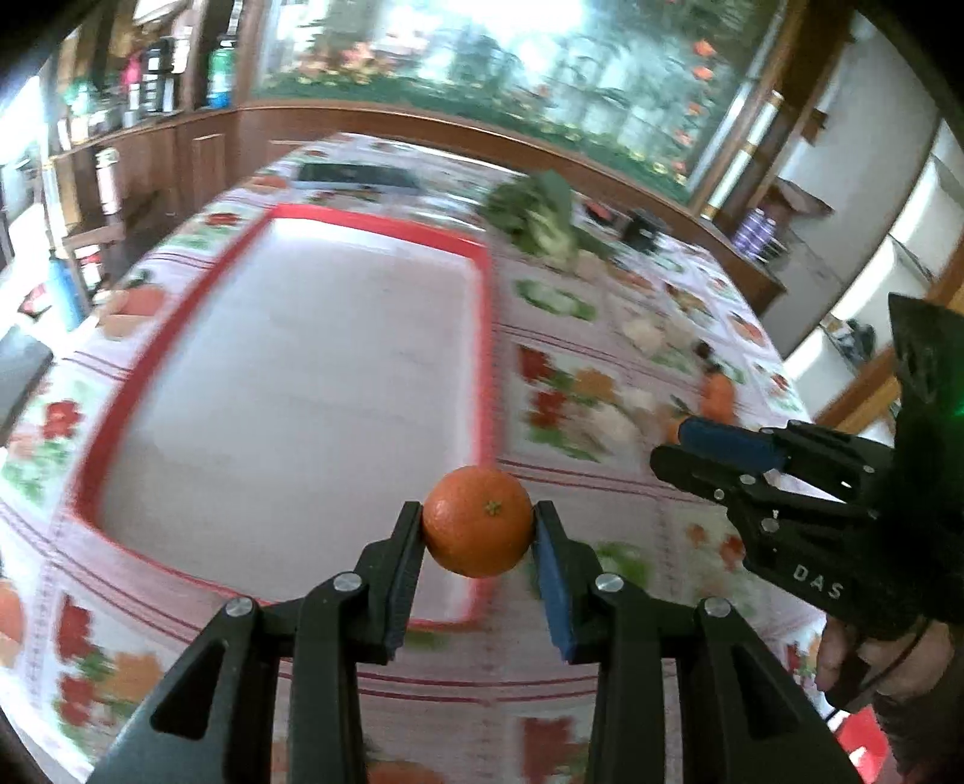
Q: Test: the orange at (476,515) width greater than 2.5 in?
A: No.
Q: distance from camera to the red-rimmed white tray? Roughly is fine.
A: About 8 in.
